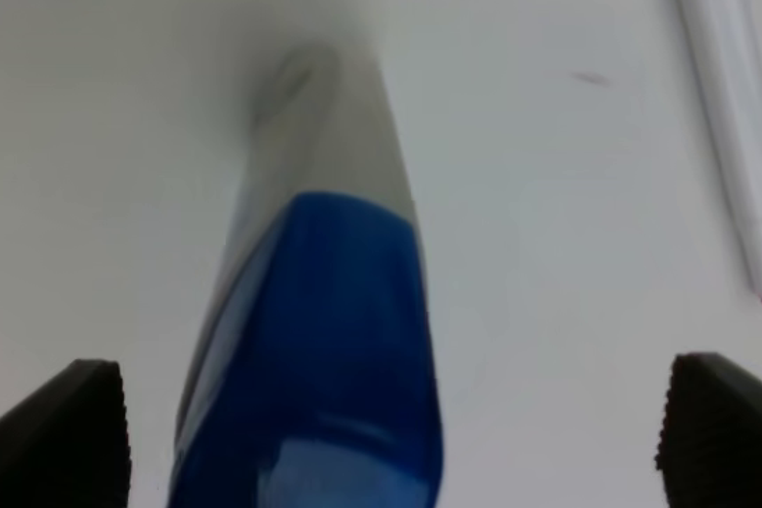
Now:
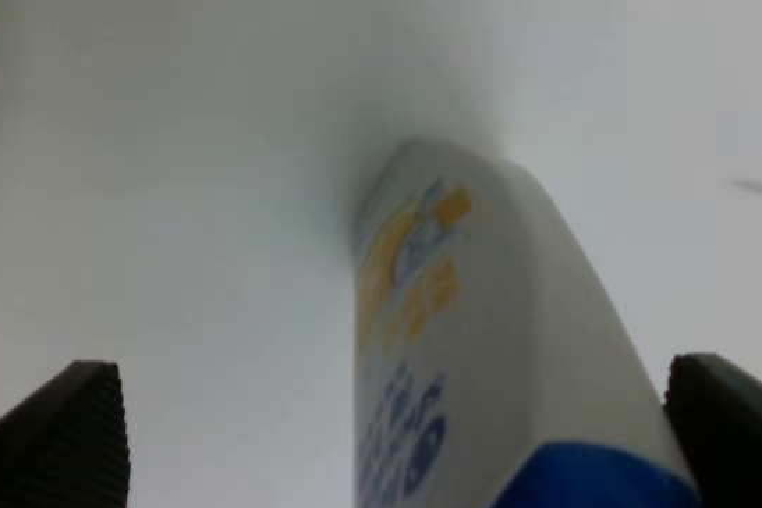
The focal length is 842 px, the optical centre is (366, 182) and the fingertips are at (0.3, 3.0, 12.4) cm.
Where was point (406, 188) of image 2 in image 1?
[287, 81]
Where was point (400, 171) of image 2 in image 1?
[287, 71]
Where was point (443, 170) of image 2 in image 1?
[309, 63]
